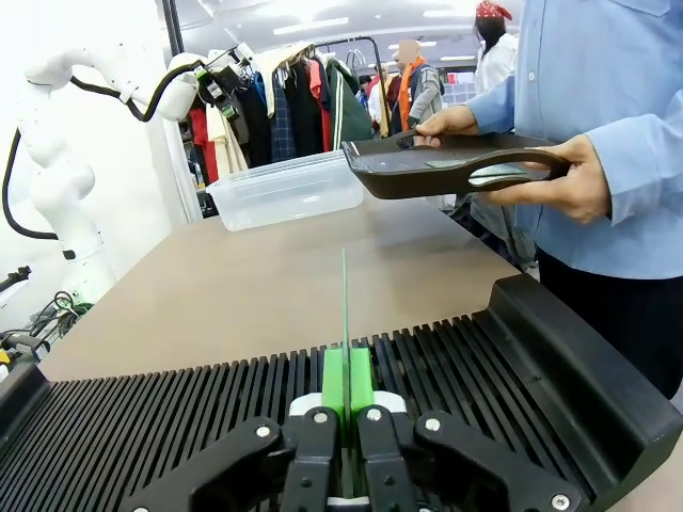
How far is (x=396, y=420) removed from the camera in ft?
0.360

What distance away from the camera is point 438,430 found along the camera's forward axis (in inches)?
3.85

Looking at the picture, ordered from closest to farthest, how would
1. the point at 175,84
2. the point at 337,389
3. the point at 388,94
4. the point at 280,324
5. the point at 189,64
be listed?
the point at 337,389
the point at 280,324
the point at 189,64
the point at 175,84
the point at 388,94

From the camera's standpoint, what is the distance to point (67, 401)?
10.12 inches

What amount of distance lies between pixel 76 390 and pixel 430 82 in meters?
3.287

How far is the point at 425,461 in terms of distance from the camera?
97mm

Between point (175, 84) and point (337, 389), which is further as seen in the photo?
point (175, 84)

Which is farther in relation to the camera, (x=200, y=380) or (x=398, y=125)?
(x=398, y=125)

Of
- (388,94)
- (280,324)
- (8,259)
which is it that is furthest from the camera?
(388,94)

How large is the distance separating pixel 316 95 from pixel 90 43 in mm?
1246

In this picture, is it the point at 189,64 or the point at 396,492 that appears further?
the point at 189,64

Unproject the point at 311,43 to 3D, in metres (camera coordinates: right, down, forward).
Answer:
(-0.169, -1.209, 1.870)

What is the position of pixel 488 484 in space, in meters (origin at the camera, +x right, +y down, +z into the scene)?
(0.036, 0.054, 0.079)

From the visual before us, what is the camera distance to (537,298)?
0.795ft

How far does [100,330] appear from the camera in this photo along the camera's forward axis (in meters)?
0.438

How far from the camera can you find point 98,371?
339 mm

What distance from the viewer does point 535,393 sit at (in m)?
0.197

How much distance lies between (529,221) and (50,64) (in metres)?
1.069

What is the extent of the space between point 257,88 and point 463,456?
2085mm

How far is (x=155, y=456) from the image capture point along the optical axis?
0.198m

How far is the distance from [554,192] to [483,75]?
2223 mm

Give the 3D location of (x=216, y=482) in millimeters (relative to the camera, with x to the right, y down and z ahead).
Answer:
(-31, 53, 80)

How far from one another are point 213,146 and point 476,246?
1827mm
